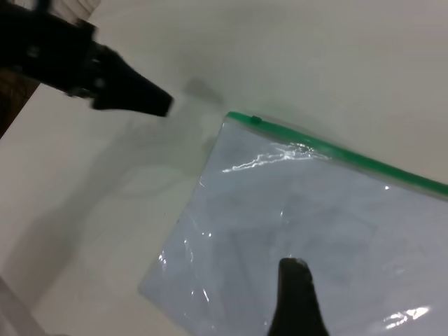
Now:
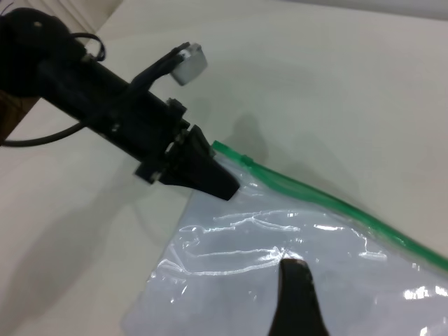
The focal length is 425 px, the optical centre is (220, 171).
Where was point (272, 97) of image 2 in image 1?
[274, 54]
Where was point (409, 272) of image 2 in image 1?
[414, 203]
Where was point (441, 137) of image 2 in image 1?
[440, 75]
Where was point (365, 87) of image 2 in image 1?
[364, 36]
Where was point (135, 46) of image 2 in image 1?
[136, 19]
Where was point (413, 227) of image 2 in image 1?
[416, 162]
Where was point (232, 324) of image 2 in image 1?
[247, 267]
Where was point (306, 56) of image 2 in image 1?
[305, 12]
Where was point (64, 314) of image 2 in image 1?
[85, 274]
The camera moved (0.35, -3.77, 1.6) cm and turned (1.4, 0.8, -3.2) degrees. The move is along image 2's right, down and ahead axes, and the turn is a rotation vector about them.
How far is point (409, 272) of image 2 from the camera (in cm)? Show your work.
Match in image 1: (414, 203)
Lens distortion: small
With the camera's turn undone = (414, 203) rotated by (-1.4, -0.8, 3.2) degrees = (405, 224)
Parallax in y = 224 - 272 = -48 px
Pixels from centre = 224 - 171 = 53 px
Depth = (focal length × move down - pixels from centre × move ahead) / parallax = (425 × (-3.77) - 53 × 1.6) / (-48) = (-1602.25 - 84.8) / (-48) = -1687.05 / (-48) = 35.1 cm
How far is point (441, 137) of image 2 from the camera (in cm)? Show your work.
Match in image 1: (440, 75)
Lens distortion: small
With the camera's turn undone = (440, 75) rotated by (-1.4, -0.8, 3.2) degrees = (436, 99)
Parallax in y = 99 - 137 = -38 px
Pixels from centre = 99 - 171 = -72 px
Depth = (focal length × move down - pixels from centre × move ahead) / parallax = (425 × (-3.77) - (-72) × 1.6) / (-38) = (-1602.25 - (-115.2)) / (-38) = -1487.05 / (-38) = 39.1 cm
